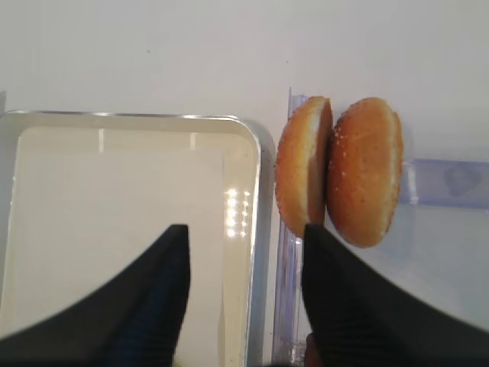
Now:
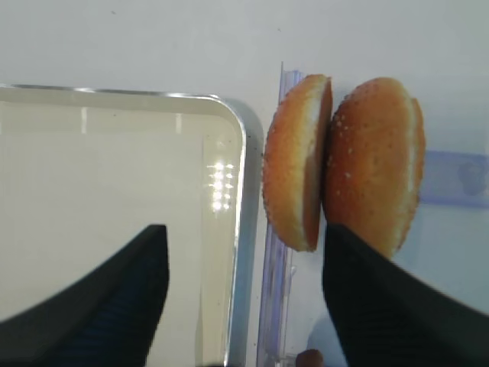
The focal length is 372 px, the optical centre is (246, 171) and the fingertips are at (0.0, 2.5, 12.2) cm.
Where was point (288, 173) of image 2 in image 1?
[294, 171]
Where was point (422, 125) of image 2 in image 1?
[400, 132]
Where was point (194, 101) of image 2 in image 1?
[215, 121]
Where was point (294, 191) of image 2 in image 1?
[300, 186]
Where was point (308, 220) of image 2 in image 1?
[312, 210]
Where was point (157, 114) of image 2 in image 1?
[180, 134]
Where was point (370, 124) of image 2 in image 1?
[359, 132]
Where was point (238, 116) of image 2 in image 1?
[254, 133]
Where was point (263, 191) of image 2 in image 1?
[275, 190]
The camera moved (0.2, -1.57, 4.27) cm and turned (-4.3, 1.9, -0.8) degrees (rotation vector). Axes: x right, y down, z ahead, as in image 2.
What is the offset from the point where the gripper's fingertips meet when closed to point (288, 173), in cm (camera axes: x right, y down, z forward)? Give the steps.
In image 1: (294, 171)
Lens distortion: small
Without the rotation = (294, 171) rotated by (4.3, -1.9, 0.8) degrees = (282, 144)
Shift in y = 144 - 173 = -29 px
Pixels from centre = 144 - 171 = -27 px
Depth = (focal length * move down - pixels from centre * move ahead) / shift = (372 * (-1.57) - (-27) * 4.27) / (-29) = (-584.04 - (-115.29)) / (-29) = -468.75 / (-29) = 16.2 cm
Right of the camera = (x - centre x) * depth / focal length = (288 - 246) * 16.2 / 372 = 1.8 cm
Down from the camera = (y - centre y) * depth / focal length = (173 - 171) * 16.2 / 372 = 0.1 cm
Offset = (right, down, depth) - fingertips = (1.8, 0.1, 16.2) - (0.0, 2.5, 12.2) = (1.8, -2.4, 4.0) cm
Would closing now pinch that exact spot? no
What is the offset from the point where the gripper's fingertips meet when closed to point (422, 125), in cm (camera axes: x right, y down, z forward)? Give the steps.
In image 1: (400, 132)
Lens distortion: small
Without the rotation = (400, 132) rotated by (4.3, -1.9, 0.8) degrees = (388, 106)
Shift in x = 388 - 422 = -34 px
Pixels from centre = 388 - 246 = 142 px
Depth = (focal length * move right - pixels from centre * move ahead) / shift = (372 * 0.2 - 142 * 4.27) / (-34) = (74.4 - 606.34) / (-34) = -531.94 / (-34) = 15.6 cm
Right of the camera = (x - centre x) * depth / focal length = (422 - 246) * 15.6 / 372 = 7.4 cm
Down from the camera = (y - centre y) * depth / focal length = (125 - 171) * 15.6 / 372 = -1.9 cm
Offset = (right, down, depth) - fingertips = (7.4, -1.9, 15.6) - (0.0, 2.5, 12.2) = (7.4, -4.4, 3.4) cm
Would closing now pinch that exact spot? no
